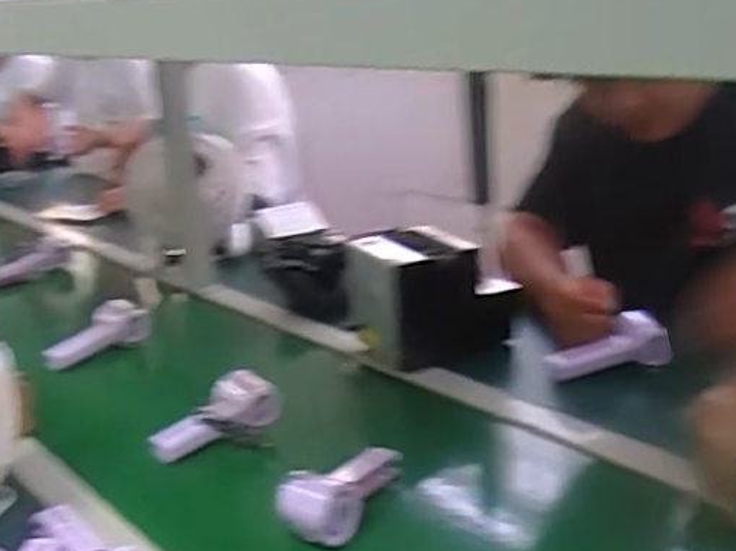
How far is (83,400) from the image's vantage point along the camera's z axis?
129.7 centimetres

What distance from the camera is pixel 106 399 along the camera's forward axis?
4.277 feet

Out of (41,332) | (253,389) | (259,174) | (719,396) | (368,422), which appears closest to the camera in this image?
(719,396)

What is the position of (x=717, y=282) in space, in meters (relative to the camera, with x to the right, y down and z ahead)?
(0.429, 0.009, 1.096)

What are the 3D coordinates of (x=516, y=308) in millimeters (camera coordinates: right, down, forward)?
(190, 42, 1133)

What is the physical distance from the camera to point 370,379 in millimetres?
1138

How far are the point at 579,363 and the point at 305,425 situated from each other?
0.369 m

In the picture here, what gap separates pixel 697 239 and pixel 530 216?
0.273 m

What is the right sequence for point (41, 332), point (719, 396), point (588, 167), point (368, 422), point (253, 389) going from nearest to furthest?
point (719, 396) → point (253, 389) → point (368, 422) → point (588, 167) → point (41, 332)

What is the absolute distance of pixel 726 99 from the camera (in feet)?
3.643

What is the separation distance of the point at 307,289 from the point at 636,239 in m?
0.486

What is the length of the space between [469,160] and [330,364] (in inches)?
59.27

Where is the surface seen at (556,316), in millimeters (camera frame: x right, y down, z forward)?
(231, 51, 1083)

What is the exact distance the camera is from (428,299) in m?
1.076

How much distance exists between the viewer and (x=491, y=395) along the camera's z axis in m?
1.047

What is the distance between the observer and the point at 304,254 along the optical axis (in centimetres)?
139.7

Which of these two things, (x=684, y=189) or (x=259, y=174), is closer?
(x=684, y=189)

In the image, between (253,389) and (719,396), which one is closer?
(719,396)

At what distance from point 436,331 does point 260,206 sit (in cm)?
74.9

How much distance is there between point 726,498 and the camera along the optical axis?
0.781 m

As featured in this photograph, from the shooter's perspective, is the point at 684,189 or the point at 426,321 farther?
the point at 684,189

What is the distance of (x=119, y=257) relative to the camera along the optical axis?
5.621 feet

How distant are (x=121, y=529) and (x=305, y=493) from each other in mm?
201
